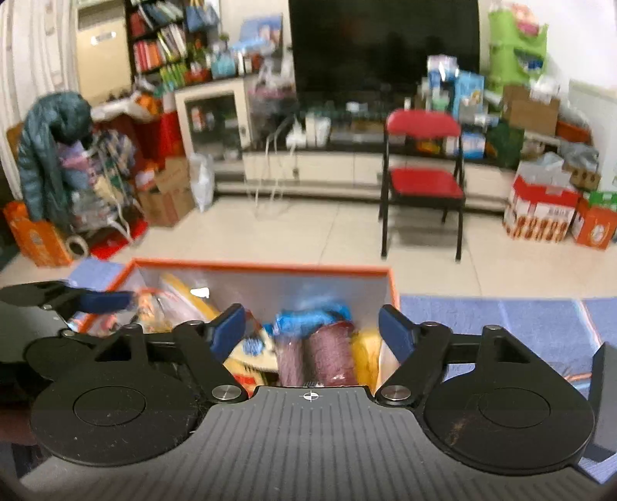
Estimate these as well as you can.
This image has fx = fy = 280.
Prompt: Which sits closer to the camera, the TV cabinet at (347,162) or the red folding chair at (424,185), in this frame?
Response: the red folding chair

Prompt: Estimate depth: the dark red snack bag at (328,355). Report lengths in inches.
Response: Estimated at 8.2in.

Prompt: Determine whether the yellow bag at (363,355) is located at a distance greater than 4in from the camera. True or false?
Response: true

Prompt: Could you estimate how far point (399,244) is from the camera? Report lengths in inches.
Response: I'd estimate 45.1in.

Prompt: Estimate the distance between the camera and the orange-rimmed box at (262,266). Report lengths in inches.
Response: The camera is 10.7in from the orange-rimmed box at (262,266).

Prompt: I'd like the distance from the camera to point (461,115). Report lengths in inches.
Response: Its depth is about 43.8in.

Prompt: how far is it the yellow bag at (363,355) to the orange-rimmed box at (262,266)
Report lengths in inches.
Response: Roughly 4.9in.

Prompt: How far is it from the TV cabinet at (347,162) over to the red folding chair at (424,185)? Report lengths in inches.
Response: Estimated: 17.4in.

